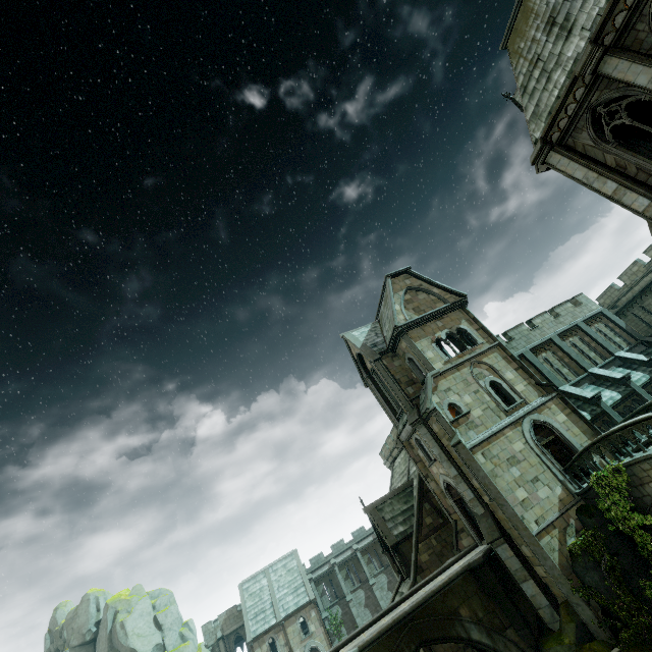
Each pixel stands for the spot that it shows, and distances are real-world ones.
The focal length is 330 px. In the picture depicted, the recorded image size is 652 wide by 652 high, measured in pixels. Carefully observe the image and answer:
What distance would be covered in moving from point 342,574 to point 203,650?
19074 mm

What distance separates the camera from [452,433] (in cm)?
1877

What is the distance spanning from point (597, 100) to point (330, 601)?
60079mm

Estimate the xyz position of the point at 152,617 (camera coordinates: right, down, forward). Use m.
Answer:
(-21.55, 36.20, 40.44)

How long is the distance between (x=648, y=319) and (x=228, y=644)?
59.8 m

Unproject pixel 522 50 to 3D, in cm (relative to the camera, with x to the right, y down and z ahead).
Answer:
(968, -1360, 1609)

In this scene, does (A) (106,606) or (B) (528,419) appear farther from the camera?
(A) (106,606)

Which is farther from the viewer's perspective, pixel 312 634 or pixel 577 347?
pixel 312 634

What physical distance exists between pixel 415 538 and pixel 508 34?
104ft

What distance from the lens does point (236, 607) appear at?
4388cm

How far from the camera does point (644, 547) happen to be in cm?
1438

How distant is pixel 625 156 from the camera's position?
12805 millimetres

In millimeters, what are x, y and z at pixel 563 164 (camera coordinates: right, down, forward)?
(10330, -7012, 14156)

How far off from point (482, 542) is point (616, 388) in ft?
46.0

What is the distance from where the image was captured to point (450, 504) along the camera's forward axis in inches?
851

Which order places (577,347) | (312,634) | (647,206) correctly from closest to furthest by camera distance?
(647,206) → (577,347) → (312,634)

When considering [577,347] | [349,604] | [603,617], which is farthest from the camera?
[349,604]

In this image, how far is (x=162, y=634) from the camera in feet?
130

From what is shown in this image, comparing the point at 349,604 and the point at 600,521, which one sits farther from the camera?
the point at 349,604

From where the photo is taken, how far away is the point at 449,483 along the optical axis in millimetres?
20609

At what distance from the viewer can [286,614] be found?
39.4m

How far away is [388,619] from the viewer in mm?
17078

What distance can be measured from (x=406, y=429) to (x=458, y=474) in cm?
453
